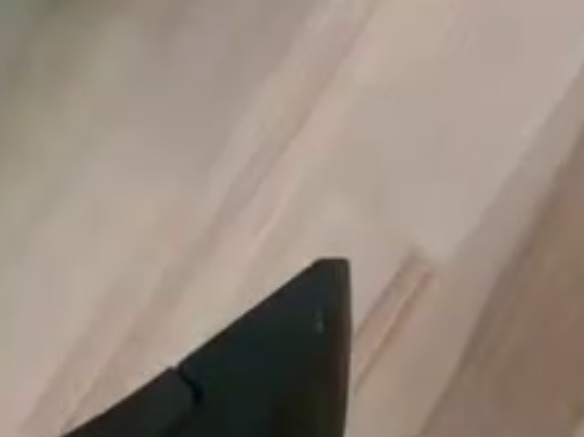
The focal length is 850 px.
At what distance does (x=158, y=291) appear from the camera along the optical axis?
28.7 centimetres

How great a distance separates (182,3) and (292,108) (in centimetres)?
5.8

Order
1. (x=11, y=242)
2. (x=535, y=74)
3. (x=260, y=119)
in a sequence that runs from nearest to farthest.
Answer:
(x=535, y=74)
(x=260, y=119)
(x=11, y=242)

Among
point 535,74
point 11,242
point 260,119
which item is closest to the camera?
point 535,74

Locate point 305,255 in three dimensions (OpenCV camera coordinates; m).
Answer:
(0.005, 0.011, 0.269)

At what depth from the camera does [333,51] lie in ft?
0.895

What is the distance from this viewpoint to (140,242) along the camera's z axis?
0.292 m

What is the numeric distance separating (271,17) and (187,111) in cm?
4.2

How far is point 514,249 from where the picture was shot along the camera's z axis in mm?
244

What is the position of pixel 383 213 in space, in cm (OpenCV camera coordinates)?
(2.9, -0.2, 26.0)

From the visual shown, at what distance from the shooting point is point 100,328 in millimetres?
294

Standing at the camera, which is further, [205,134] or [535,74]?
[205,134]

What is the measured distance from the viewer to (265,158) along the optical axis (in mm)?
278

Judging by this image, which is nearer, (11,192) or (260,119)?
(260,119)

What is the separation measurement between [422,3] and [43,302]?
162 mm

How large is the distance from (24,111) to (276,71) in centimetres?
9.7

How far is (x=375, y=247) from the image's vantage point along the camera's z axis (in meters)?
0.260

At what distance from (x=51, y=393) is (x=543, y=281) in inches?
6.56

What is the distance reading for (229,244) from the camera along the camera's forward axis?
0.279 m

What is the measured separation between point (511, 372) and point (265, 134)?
10.8 centimetres

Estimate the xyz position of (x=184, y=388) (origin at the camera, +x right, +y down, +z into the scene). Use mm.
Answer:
(-9, 14, 73)

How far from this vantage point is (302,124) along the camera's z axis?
0.274 metres
